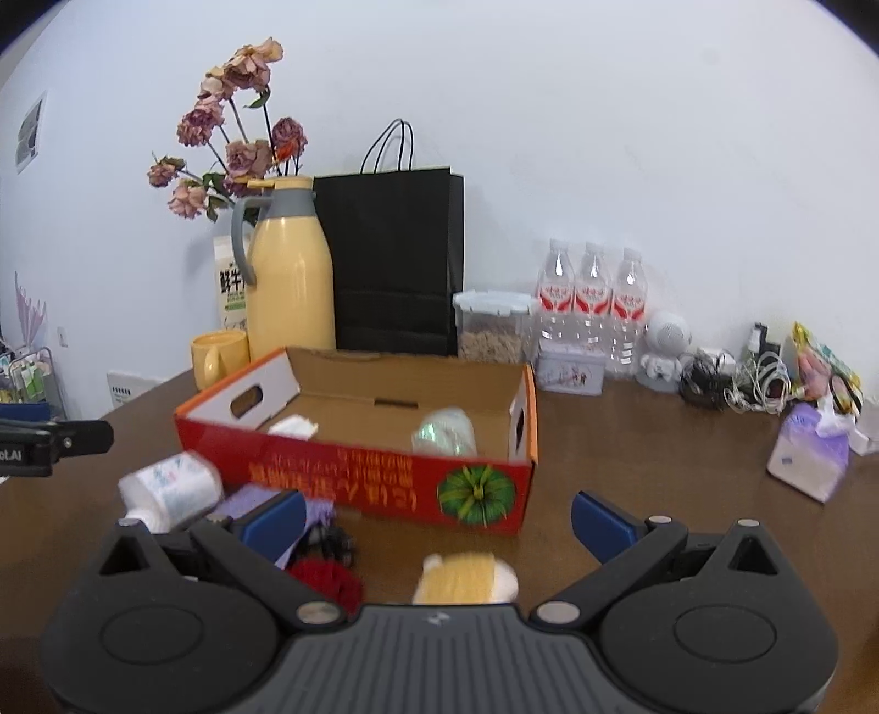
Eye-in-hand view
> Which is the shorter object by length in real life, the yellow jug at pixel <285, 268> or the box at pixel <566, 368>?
the box
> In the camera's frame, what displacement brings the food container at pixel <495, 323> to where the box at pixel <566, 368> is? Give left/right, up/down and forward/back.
right by 0.107m / down by 0.065m / back by 0.002m
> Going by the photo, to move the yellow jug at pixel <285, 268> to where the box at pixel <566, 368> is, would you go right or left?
right
